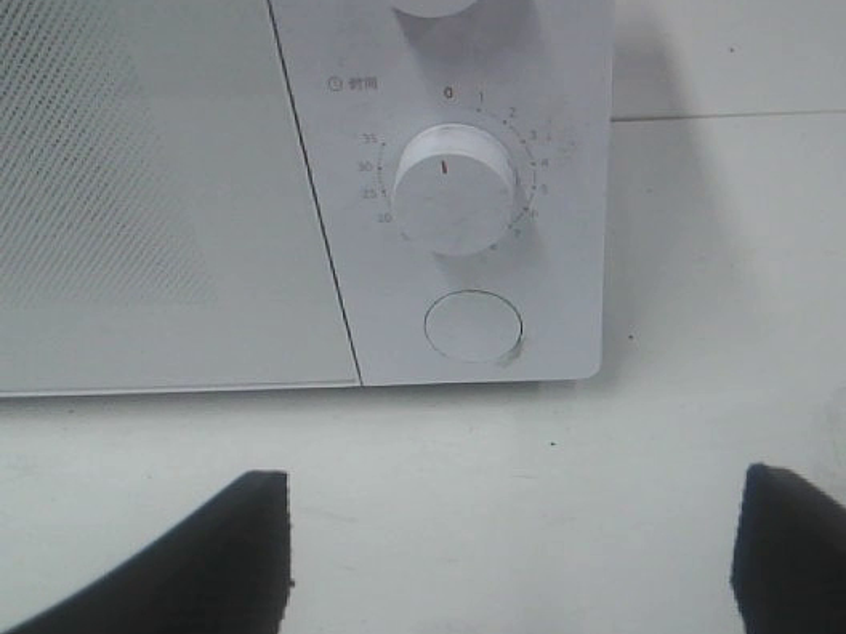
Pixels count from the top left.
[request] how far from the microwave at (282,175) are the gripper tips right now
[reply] 16.8 centimeters in a straight line.
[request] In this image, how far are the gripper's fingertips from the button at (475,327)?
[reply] The fingertips are 17.2 centimeters from the button at (475,327).
